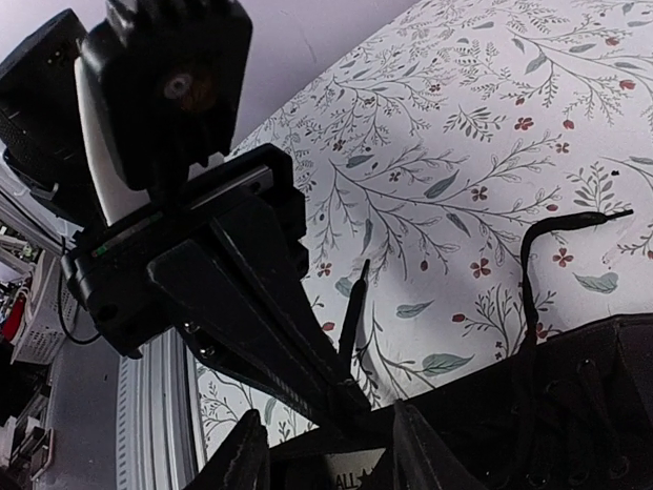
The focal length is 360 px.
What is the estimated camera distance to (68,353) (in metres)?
0.615

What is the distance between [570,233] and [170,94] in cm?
22.3

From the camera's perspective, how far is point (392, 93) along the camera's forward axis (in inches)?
15.57

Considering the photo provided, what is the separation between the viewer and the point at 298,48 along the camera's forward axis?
59.0 centimetres

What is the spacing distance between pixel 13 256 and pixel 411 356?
1456mm

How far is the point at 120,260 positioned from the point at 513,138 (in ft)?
0.918

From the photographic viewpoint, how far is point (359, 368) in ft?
0.758

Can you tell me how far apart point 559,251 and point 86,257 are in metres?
0.239

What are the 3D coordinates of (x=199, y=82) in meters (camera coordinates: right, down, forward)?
(-0.028, -0.036, 0.070)

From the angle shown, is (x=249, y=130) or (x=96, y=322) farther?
(x=249, y=130)

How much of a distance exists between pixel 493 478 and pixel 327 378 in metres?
0.081

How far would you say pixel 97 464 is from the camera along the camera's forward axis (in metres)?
0.346

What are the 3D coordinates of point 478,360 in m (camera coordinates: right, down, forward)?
(0.088, 0.066, 0.186)

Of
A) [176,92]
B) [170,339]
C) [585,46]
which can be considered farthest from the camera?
[170,339]

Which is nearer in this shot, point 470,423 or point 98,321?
point 98,321

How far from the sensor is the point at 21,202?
584 mm

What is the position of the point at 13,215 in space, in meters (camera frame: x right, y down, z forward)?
(-0.688, -0.063, 0.576)

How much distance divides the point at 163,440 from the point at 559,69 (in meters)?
0.526

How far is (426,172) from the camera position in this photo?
292mm

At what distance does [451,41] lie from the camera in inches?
15.19

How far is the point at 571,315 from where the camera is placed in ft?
0.541

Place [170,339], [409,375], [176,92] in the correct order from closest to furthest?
[176,92] < [409,375] < [170,339]
